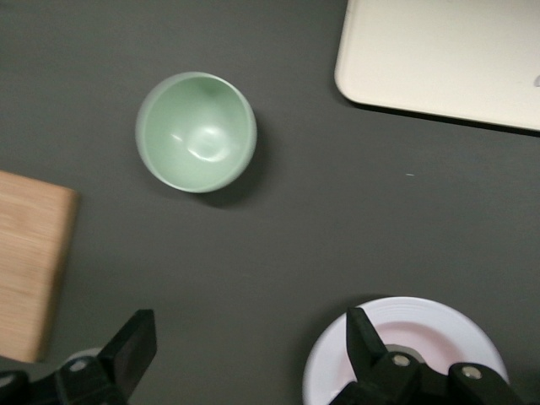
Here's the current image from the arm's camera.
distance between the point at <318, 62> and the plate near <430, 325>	342 millimetres.
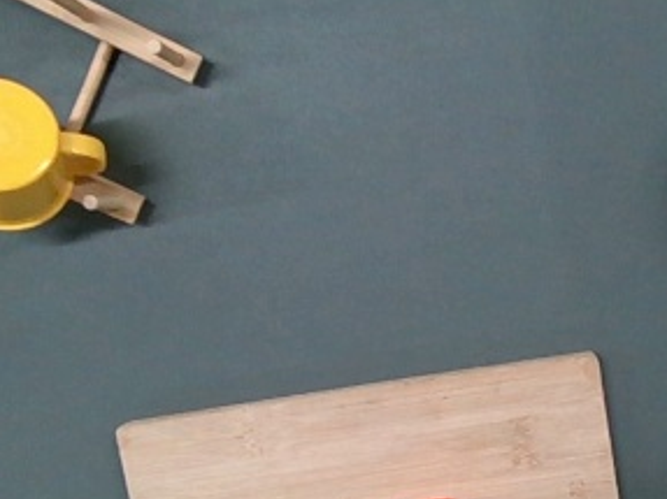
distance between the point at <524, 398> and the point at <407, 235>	134 millimetres.
